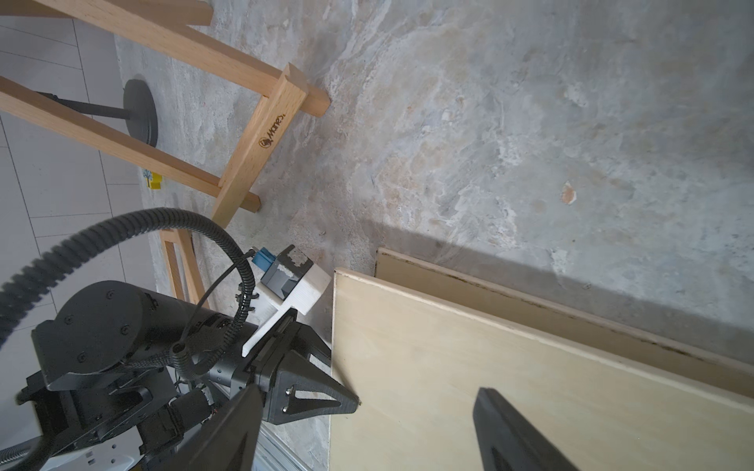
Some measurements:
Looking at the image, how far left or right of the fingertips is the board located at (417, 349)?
Right 40 millimetres
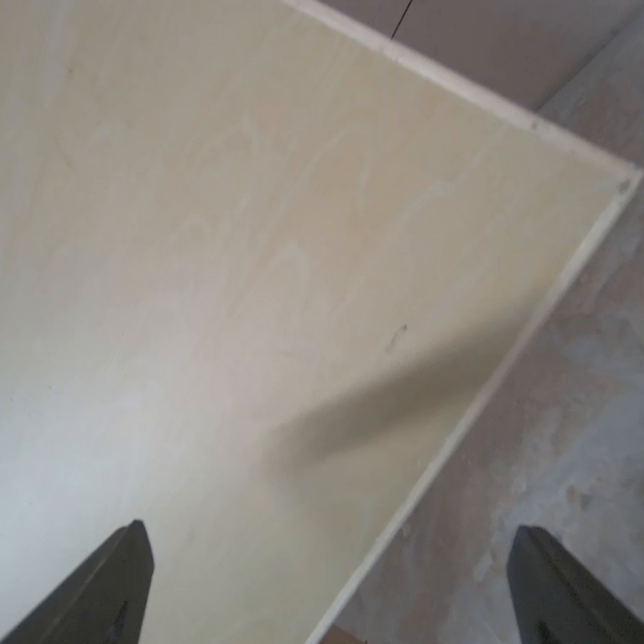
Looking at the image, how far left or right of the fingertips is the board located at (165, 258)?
Left 51 millimetres
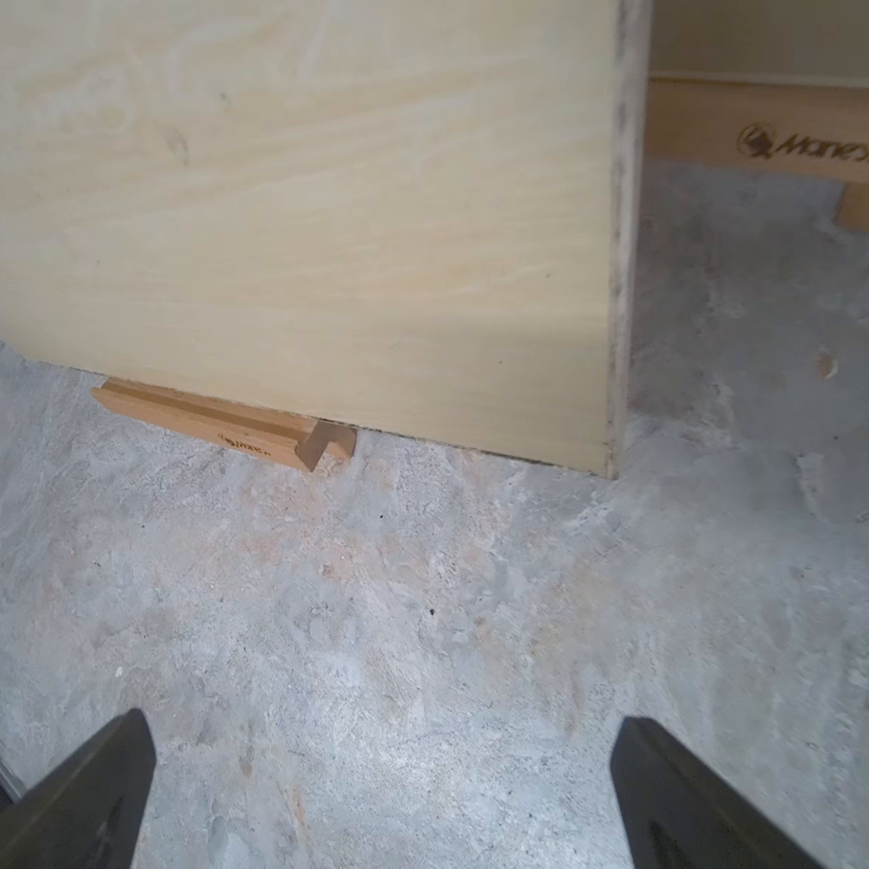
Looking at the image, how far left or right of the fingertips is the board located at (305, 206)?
Left 21 millimetres
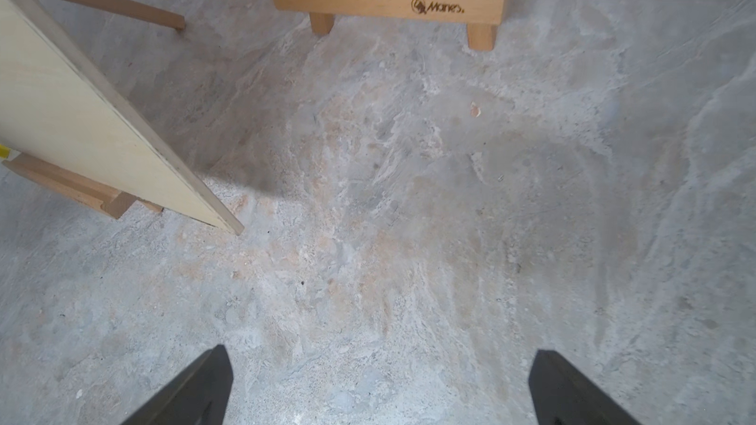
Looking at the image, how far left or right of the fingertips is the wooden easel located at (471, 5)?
Right 60 millimetres
